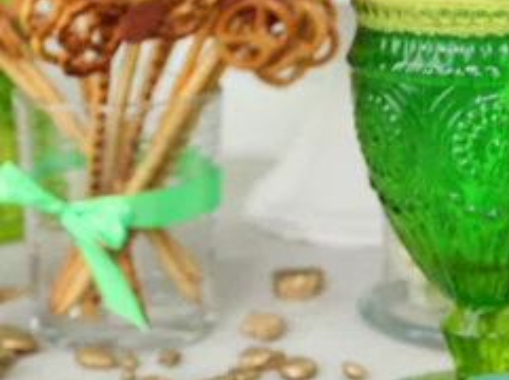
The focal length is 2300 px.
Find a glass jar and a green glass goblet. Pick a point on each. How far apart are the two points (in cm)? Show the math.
Glass jar: pixel (144, 250), depth: about 91.7 cm
Green glass goblet: pixel (484, 127), depth: about 77.6 cm
Difference in the image plane: about 14.0 cm
Depth difference = 91.7 - 77.6 = 14.1 cm
Total distance = sqrt(difference in the image plane^2 + depth difference^2) = sqrt(14.0^2 + 14.1^2) = 19.9 cm
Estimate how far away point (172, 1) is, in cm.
87.2
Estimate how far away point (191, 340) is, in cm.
90.5
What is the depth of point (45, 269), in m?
0.91
